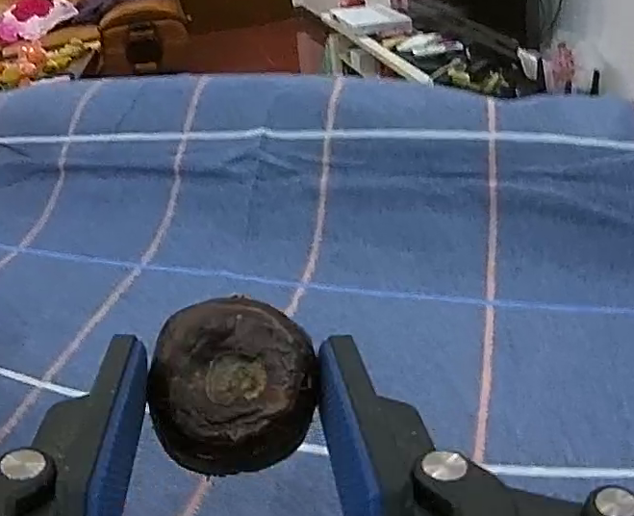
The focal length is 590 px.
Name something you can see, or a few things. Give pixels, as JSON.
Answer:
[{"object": "dark round water chestnut", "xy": [231, 409]}]

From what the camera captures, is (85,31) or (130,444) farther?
(85,31)

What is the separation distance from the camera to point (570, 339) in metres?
0.237

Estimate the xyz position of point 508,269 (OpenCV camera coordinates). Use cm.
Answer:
(9.3, 0.7, 27.6)

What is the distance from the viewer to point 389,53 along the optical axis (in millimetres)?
1758

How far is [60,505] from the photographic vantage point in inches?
2.82

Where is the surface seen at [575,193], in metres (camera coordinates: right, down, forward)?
(0.130, -0.029, 0.275)

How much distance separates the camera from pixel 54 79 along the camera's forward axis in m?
1.835

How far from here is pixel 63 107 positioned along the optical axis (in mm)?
378

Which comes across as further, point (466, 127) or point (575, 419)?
point (466, 127)

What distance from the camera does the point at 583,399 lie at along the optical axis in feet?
0.686

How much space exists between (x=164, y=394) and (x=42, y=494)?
0.142 ft

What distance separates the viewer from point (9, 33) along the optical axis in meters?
2.870

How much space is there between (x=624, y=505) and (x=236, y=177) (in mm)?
280

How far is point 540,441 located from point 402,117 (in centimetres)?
18.4

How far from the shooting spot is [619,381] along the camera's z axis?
21.3cm

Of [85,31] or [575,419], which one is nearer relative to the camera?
[575,419]

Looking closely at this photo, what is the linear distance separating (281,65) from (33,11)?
1.540 m
